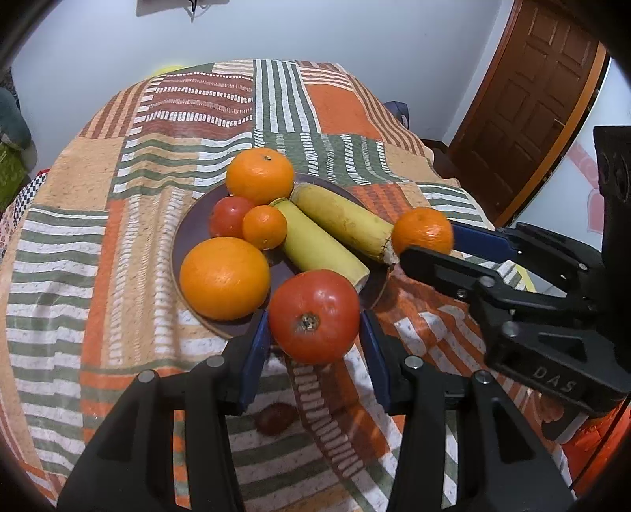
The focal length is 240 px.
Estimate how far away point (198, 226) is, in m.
0.200
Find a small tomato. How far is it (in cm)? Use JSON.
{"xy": [230, 215], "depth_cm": 18.1}
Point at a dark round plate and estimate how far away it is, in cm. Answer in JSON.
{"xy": [189, 229], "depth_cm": 19.6}
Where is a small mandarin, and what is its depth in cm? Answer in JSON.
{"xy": [264, 227], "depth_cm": 16.8}
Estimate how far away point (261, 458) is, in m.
0.108
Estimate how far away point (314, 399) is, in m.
0.142
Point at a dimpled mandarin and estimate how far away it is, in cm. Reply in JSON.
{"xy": [423, 231], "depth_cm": 11.5}
